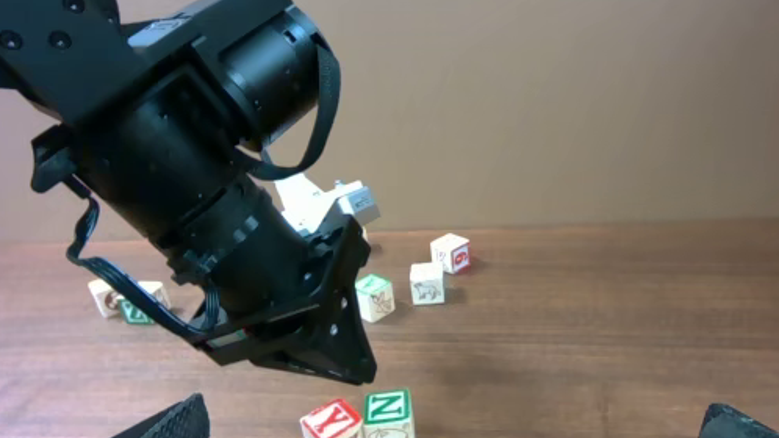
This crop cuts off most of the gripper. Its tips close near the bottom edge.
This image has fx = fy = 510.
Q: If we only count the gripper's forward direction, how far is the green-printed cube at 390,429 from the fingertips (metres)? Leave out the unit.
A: 0.169
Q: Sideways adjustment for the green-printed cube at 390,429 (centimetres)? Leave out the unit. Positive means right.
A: -4.1
